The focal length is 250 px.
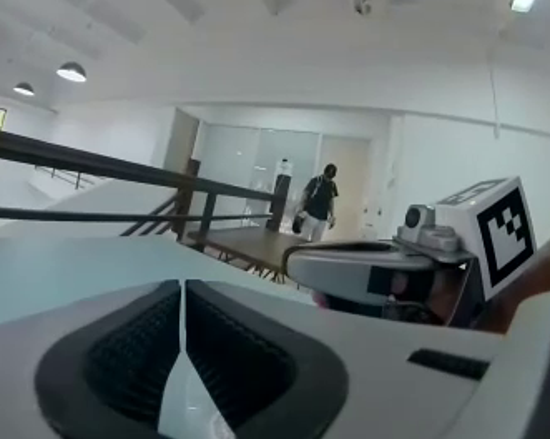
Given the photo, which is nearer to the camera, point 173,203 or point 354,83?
point 354,83

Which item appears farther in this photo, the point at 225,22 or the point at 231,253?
the point at 225,22

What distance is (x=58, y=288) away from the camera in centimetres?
37.5

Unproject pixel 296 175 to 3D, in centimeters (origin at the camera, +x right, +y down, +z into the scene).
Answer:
(41.2, -79.1, 474.2)

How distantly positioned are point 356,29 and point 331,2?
1.799 feet

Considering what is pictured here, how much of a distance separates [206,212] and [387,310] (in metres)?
1.459

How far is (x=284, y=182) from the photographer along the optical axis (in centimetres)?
298.7

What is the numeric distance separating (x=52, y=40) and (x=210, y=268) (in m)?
5.574

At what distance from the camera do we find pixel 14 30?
2.060 metres

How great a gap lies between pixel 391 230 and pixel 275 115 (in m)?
2.667

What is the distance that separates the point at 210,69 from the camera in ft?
10.351

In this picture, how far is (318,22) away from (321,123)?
5.763 feet

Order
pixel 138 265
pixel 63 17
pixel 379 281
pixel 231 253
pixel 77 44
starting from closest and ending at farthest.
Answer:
pixel 379 281 → pixel 138 265 → pixel 231 253 → pixel 63 17 → pixel 77 44

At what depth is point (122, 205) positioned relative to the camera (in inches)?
93.90

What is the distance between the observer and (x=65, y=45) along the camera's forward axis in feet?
9.565

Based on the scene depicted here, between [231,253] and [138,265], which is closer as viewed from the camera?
[138,265]

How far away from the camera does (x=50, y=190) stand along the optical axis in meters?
3.981

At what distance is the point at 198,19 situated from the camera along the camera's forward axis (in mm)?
3092

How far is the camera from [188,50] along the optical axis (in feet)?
10.539

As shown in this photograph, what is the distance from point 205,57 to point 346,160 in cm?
292.1

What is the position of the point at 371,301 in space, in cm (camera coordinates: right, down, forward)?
(6.8, 5.7, 18.5)

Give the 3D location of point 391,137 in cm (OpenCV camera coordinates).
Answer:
(179.9, -113.4, 376.8)

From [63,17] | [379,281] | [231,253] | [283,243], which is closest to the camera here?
[379,281]
